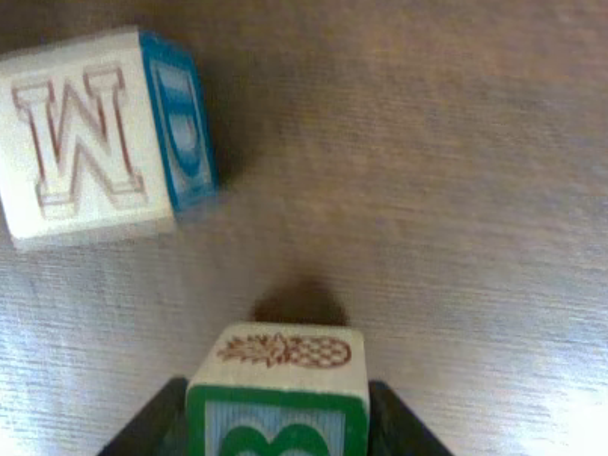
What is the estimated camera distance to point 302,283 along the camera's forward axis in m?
0.112

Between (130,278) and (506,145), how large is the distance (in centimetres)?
8.9

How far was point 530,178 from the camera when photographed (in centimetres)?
10.5

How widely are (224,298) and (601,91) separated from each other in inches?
3.57

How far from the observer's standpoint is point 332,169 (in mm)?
108

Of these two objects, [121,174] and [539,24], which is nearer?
[121,174]

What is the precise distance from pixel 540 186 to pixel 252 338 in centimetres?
6.7

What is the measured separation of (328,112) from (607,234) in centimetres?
6.4

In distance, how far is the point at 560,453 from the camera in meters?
0.114

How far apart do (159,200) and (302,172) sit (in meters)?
0.037

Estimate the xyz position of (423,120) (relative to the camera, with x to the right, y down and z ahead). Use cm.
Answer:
(2.5, -2.3, 10.4)

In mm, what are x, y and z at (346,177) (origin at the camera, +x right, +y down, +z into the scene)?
(9, -11, 108)

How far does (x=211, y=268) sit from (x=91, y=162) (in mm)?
42

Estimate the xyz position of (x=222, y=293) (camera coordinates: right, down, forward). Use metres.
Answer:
(-0.019, 0.015, 0.114)

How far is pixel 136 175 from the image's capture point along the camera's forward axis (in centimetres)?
7.9

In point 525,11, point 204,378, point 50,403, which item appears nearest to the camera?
point 204,378

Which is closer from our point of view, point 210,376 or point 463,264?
point 210,376

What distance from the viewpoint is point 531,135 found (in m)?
0.103

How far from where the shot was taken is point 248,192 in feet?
0.360

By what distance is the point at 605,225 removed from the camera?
105 millimetres

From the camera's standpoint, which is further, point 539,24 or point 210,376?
point 539,24

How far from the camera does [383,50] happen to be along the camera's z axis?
0.336ft

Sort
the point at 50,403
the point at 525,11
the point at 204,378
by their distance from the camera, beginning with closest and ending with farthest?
the point at 204,378 → the point at 525,11 → the point at 50,403
